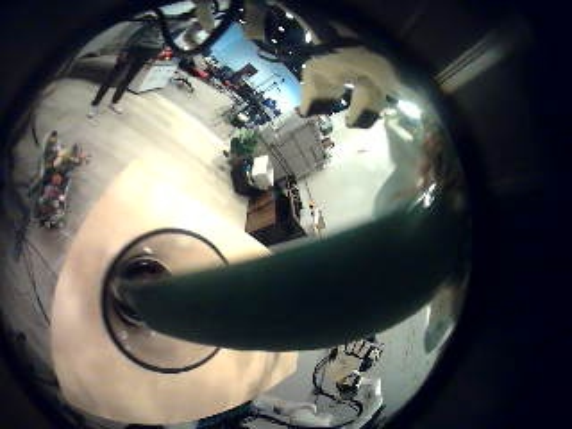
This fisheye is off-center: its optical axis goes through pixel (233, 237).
Operator: Estimate the distance between the camera and the point at x=304, y=151. [centimeters] Number only.
Robot: 157
Operator: For this image, determine the depth of the point at x=192, y=138. [centimeters] Number only.
Robot: 155
Operator: How far does the camera sit from the point at x=292, y=151 (centimeters)? Number only.
Robot: 162
